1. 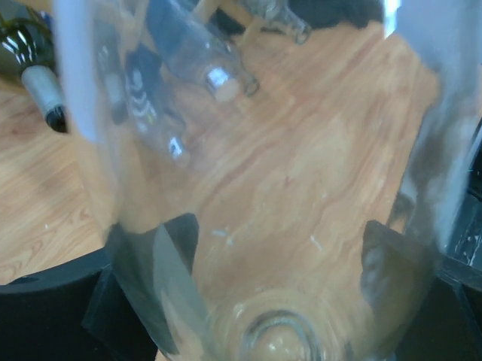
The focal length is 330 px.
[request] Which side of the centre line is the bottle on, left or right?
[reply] left
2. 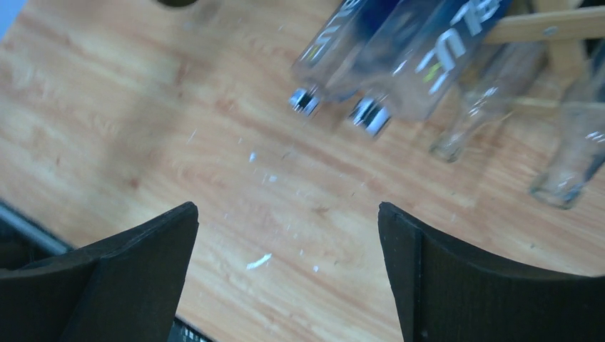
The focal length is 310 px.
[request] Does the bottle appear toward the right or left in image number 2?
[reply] right
